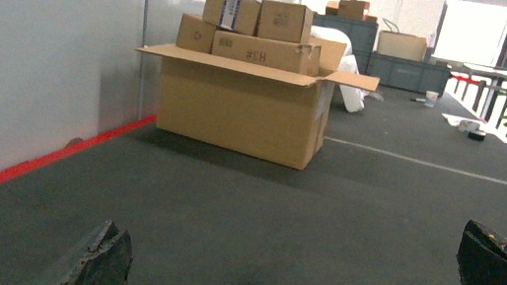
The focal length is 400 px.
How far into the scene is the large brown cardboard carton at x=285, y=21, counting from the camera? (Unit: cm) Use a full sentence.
Seen from the camera, the large brown cardboard carton at x=285, y=21 lies at a depth of 105.1 cm.
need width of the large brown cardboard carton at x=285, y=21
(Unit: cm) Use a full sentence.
The breadth of the large brown cardboard carton at x=285, y=21 is about 9.8 cm.
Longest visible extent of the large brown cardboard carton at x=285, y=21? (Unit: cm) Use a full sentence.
The estimated length of the large brown cardboard carton at x=285, y=21 is 14.1 cm.
